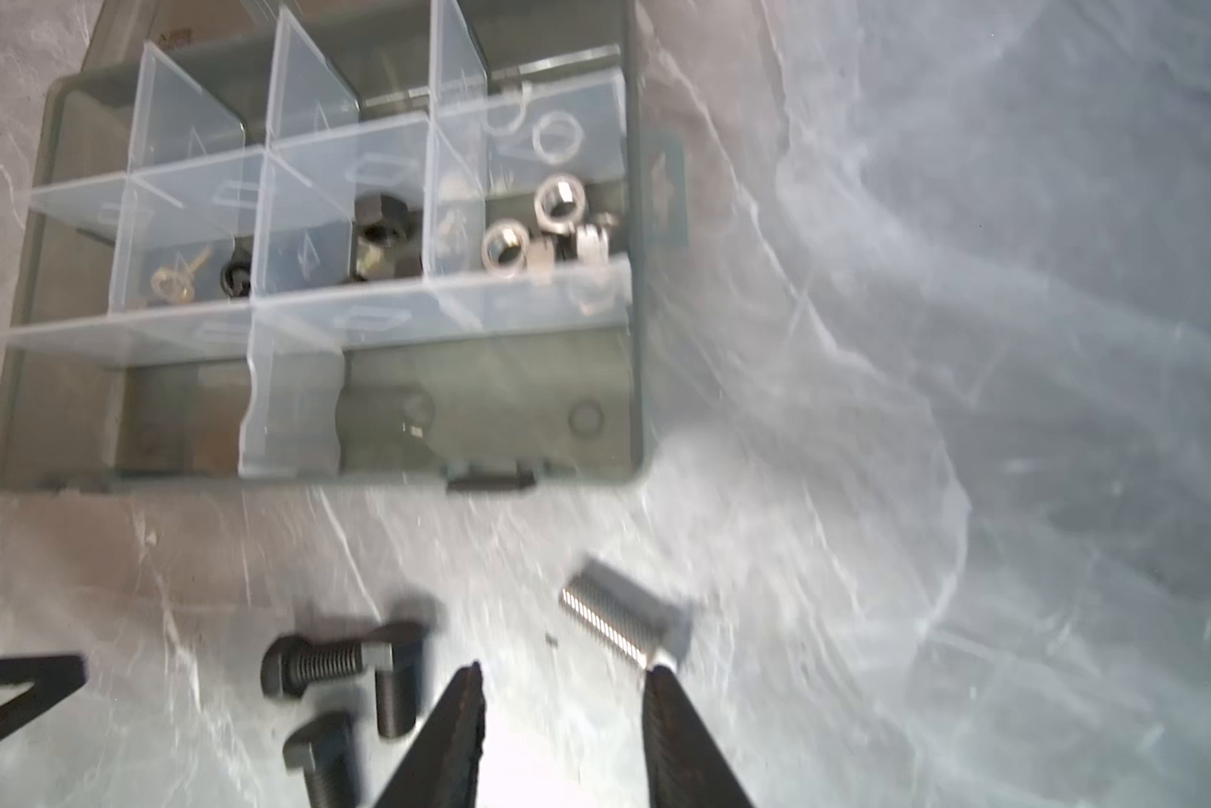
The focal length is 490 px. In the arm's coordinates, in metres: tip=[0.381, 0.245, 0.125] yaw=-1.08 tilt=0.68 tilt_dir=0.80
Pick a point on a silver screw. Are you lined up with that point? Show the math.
Silver screw: at (623, 625)
Spot straight below the gripper: (619, 593)
Gap right in the image ≈ 0.003 m
Gap up in the image ≈ -0.009 m
Image right, in the arm's axes = (cos(yaw), sin(yaw)) = (cos(-1.08), sin(-1.08)) = (0.471, -0.882)
Image up, in the arm's axes = (-sin(yaw), cos(yaw)) = (0.882, 0.471)
Move = gap right · image right + gap up · image up = 0.003 · (0.471, -0.882) + (-0.009) · (0.882, 0.471) = (-0.007, -0.007) m
New position = tip + move = (0.381, 0.245) + (-0.007, -0.007) = (0.374, 0.238) m
Distance to move = √((-0.007)² + (-0.007)²) = 0.010 m
Lined up (within 0.02 m)? 0.010 < 0.02, so yes
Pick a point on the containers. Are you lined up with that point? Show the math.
Containers: at (333, 323)
Spot straight below the gripper: (619, 593)
Gap right in the image ≈ -0.113 m
Gap up in the image ≈ 0.103 m
Image right, in the arm's axes = (cos(yaw), sin(yaw)) = (cos(-1.08), sin(-1.08)) = (0.471, -0.882)
Image up, in the arm's axes = (-sin(yaw), cos(yaw)) = (0.882, 0.471)
Move = gap right · image right + gap up · image up = -0.113 · (0.471, -0.882) + 0.103 · (0.882, 0.471) = (0.038, 0.148) m
New position = tip + move = (0.381, 0.245) + (0.038, 0.148) = (0.419, 0.393) m
Distance to move = √(0.038² + 0.148²) = 0.153 m
Lined up (within 0.02 m)? 0.153 ≥ 0.02, so no
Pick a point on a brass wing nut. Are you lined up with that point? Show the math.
Brass wing nut: at (179, 282)
Spot straight below the gripper: (619, 593)
Gap right in the image ≈ -0.204 m
Gap up in the image ≈ 0.133 m
Image right, in the arm's axes = (cos(yaw), sin(yaw)) = (cos(-1.08), sin(-1.08)) = (0.471, -0.882)
Image up, in the arm's axes = (-sin(yaw), cos(yaw)) = (0.882, 0.471)
Move = gap right · image right + gap up · image up = -0.204 · (0.471, -0.882) + 0.133 · (0.882, 0.471) = (0.021, 0.243) m
New position = tip + move = (0.381, 0.245) + (0.021, 0.243) = (0.402, 0.488) m
Distance to move = √(0.021² + 0.243²) = 0.244 m
Lined up (within 0.02 m)? 0.244 ≥ 0.02, so no
